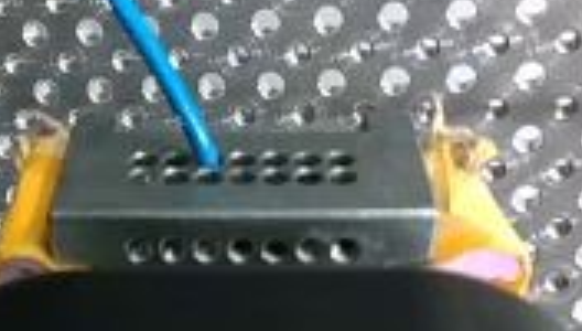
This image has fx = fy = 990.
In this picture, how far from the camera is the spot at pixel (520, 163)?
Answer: 12.7 inches.
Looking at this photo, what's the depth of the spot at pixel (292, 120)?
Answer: 13.0 inches.
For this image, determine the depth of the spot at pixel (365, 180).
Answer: 4.9 inches.
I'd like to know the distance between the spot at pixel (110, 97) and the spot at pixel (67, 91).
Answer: 0.6 inches.
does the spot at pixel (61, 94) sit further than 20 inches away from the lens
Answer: No.
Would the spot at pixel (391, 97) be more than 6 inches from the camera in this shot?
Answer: Yes.
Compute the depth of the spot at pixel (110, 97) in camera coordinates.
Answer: 13.4 inches.
